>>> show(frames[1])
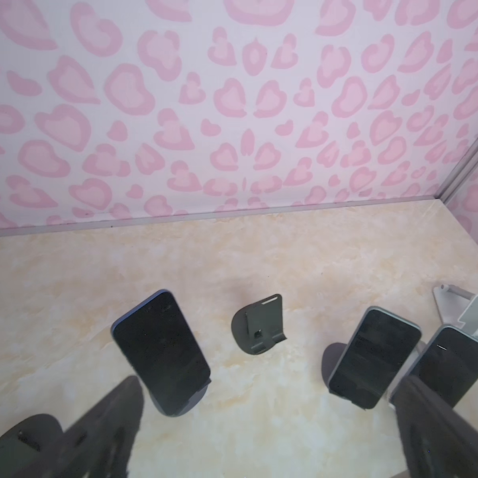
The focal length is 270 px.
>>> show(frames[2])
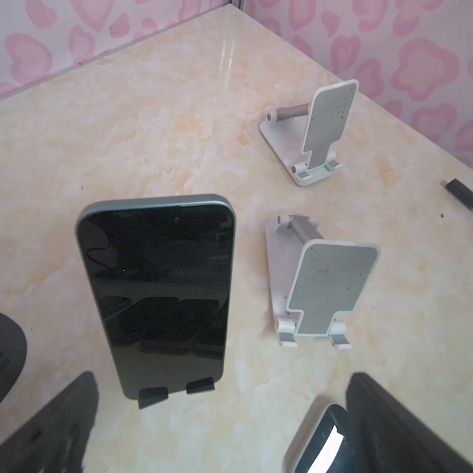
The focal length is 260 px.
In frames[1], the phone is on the right.
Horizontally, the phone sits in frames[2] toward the left.
